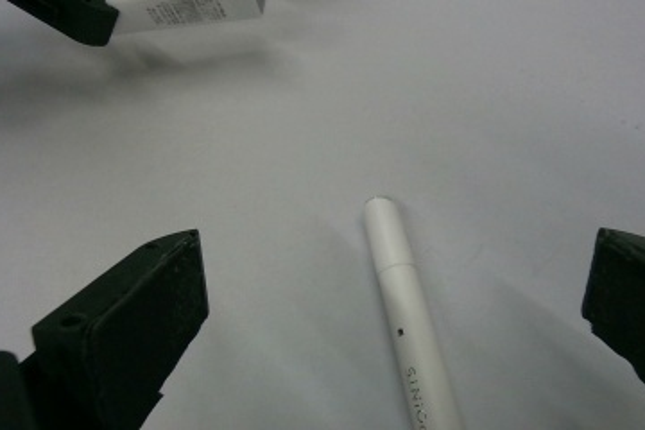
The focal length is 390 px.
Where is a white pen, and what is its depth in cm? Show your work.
Location: (405, 303)
Opposite edges: (387, 322), (428, 310)
Span in pixels = √((428 − 387)² + (322 − 310)²) = 43 px
Physical span ≈ 1.2 cm
Depth = focal length × physical span ÷ span in pixels = 390 × 1.2 ÷ 43 = 10.9 cm
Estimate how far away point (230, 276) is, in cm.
13.9
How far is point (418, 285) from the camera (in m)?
0.119
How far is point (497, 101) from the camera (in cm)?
16.5
